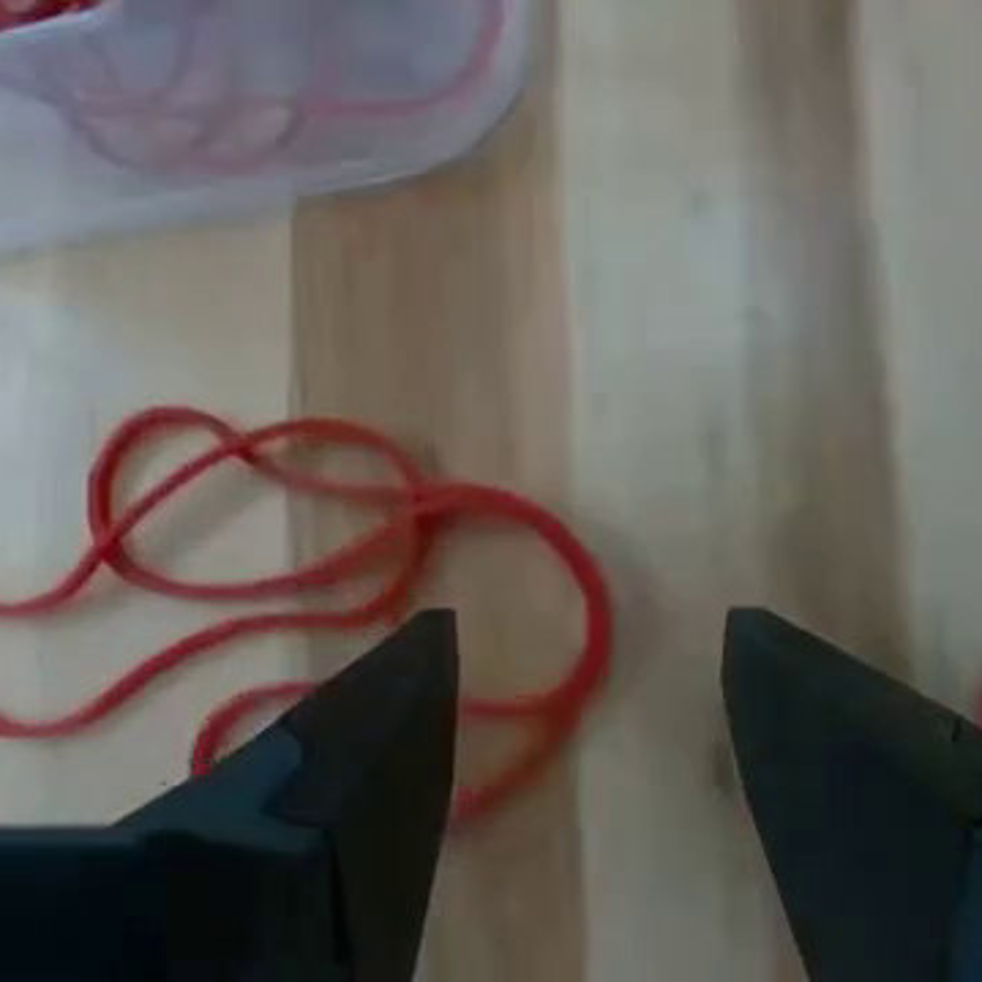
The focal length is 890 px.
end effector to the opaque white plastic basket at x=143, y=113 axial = 2.5 inches.
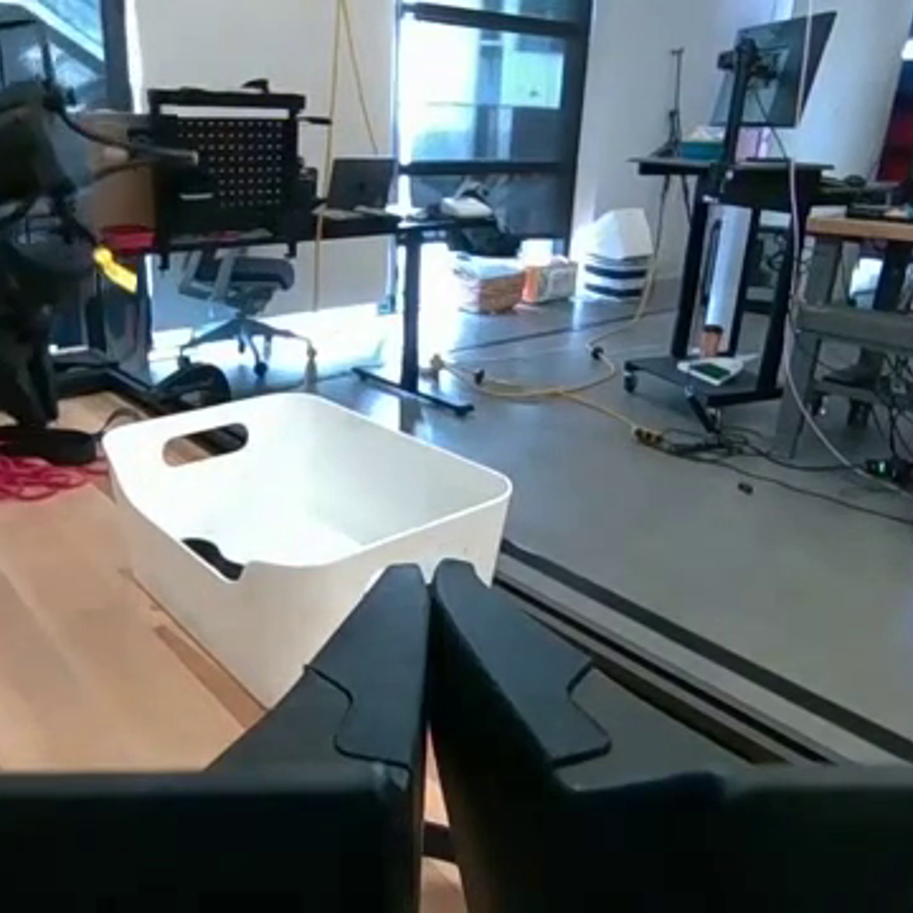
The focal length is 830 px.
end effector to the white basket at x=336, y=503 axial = 14.8 inches.
